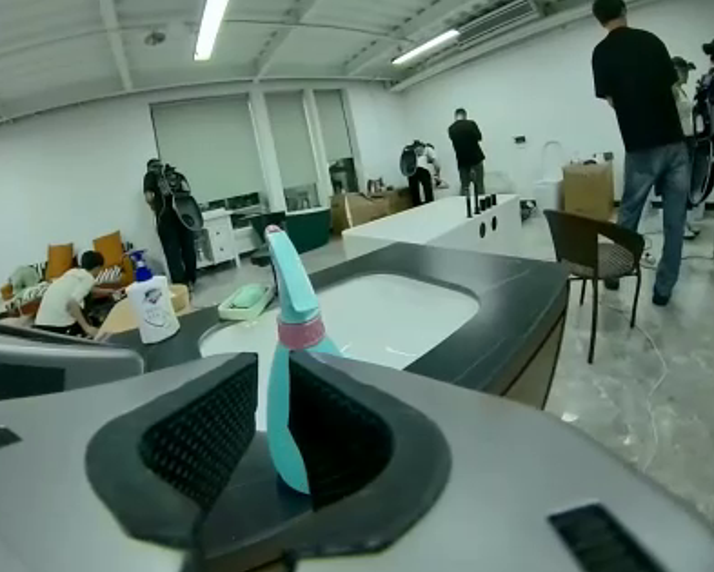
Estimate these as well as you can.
- whats closer to the camera point (475, 353) or point (473, 140)
Reply in plain English.
- For point (475, 353) versus point (473, 140), closer to the camera is point (475, 353).
- I need to know which is nearer the camera, point (338, 207) or point (188, 158). Reply in plain English.
- Depth-wise, of point (338, 207) and point (188, 158), the nearer is point (188, 158).
- I'd like the distance from the camera to point (278, 108). Give it in meters. Reply in plain English.
- The camera depth at point (278, 108) is 3.66 m.
- If I drew a straight line from point (188, 158) to point (338, 29), how long would it be? Give it in meters. Reply in plain English.
- A string stretched from point (188, 158) to point (338, 29) would measure 2.65 m.
- Of point (197, 98) and point (338, 29), which sits deeper in the scene? Reply in plain English.
- Between point (197, 98) and point (338, 29), the greater distance from the camera belongs to point (197, 98).
- Distance from point (197, 98) to point (475, 353)? Give it in meters. Reply in plain English.
- Taking depth into account, point (475, 353) and point (197, 98) are 4.29 m apart.
